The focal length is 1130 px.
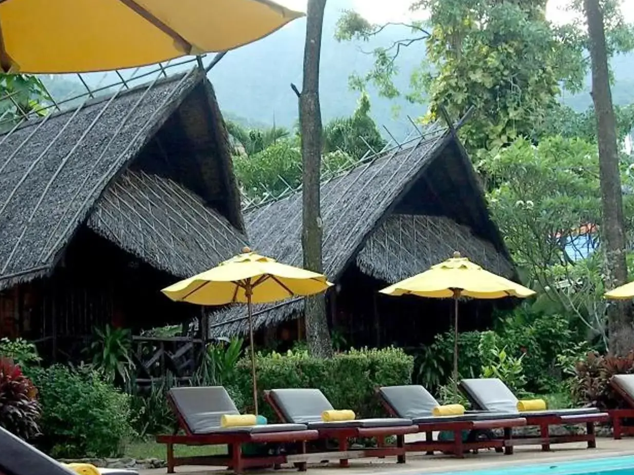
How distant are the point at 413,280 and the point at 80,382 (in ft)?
13.9

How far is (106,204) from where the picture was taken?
12835 mm

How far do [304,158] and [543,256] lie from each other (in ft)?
16.9

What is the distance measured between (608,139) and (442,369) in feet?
13.5

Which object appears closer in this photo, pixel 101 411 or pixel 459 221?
pixel 101 411

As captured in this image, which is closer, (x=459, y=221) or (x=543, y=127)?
(x=459, y=221)

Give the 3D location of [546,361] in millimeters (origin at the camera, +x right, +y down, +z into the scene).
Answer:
(3352, 1809, 16707)

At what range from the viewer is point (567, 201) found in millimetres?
16651

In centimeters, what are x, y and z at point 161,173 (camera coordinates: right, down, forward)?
(-204, -84, 1483)

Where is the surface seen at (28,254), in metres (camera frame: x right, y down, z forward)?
(-3.01, 0.18, 11.74)

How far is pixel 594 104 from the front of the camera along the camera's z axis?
52.5 ft

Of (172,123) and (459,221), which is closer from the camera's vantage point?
(172,123)

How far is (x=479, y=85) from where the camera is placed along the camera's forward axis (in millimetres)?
22575

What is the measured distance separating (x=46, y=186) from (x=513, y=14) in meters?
9.66

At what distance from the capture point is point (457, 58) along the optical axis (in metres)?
22.9

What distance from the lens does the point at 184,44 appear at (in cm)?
402

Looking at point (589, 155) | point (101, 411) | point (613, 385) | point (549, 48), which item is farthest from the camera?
point (549, 48)

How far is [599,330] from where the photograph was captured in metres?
16.0

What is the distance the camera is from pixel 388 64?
18.8 metres

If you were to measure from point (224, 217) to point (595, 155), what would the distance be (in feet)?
18.3

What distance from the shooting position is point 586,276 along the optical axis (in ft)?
53.3

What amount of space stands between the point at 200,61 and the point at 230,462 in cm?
603

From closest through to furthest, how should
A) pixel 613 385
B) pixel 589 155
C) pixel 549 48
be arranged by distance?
pixel 613 385 → pixel 589 155 → pixel 549 48
